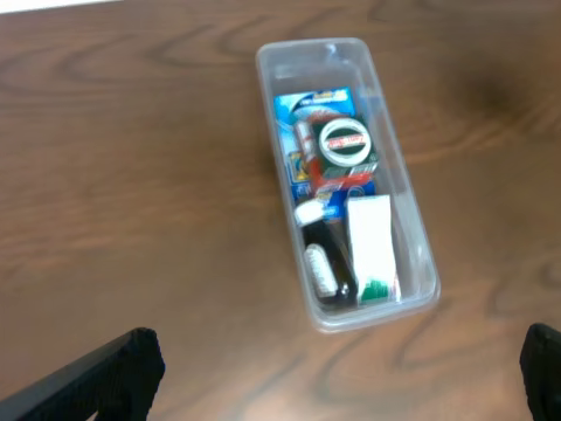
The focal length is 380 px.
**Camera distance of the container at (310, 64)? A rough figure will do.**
0.46 m

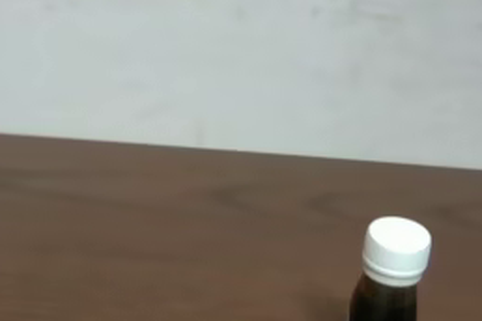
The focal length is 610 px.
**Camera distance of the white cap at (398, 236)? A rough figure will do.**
0.27 m

